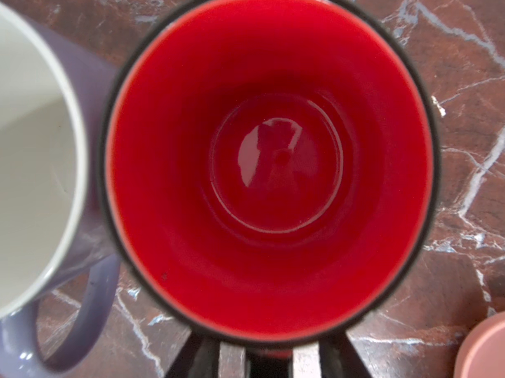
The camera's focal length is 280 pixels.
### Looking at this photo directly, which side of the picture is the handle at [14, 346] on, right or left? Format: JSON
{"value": "left"}

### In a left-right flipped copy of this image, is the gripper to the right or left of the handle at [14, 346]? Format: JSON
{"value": "left"}

